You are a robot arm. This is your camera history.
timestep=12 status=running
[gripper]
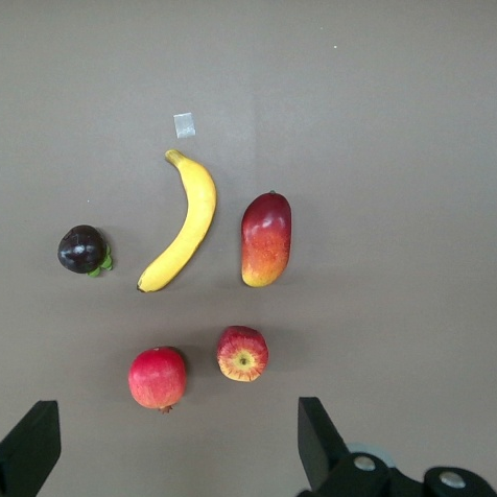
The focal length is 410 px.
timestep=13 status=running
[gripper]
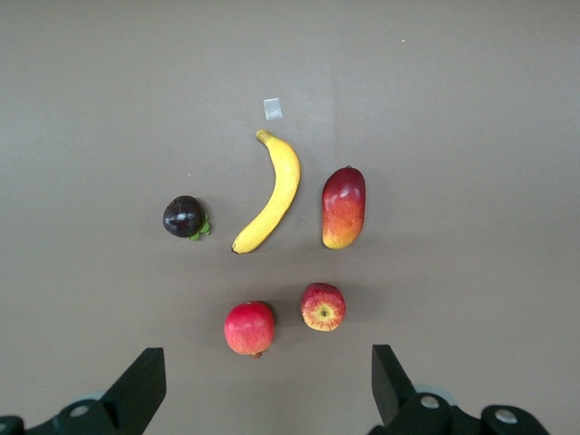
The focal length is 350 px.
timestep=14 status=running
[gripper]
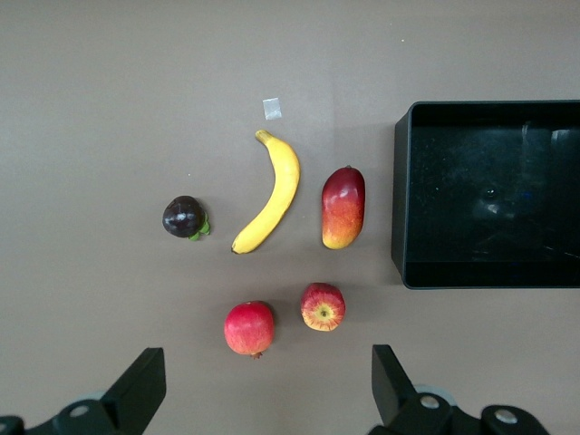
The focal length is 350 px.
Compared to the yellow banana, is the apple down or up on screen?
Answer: down
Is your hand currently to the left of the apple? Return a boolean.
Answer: true
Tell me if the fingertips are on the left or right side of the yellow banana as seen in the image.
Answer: right
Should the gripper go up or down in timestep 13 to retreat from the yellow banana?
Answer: down
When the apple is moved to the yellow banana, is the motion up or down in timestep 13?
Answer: up
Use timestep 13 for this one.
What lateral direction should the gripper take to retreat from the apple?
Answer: left
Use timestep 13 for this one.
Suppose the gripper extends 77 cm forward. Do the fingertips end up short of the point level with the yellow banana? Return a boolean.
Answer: false
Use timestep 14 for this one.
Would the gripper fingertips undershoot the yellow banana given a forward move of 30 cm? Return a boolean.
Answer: true
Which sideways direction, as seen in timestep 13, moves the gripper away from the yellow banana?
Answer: right
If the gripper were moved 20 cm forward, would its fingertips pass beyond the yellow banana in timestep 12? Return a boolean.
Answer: false
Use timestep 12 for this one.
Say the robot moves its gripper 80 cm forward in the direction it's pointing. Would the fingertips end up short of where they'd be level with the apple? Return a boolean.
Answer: false
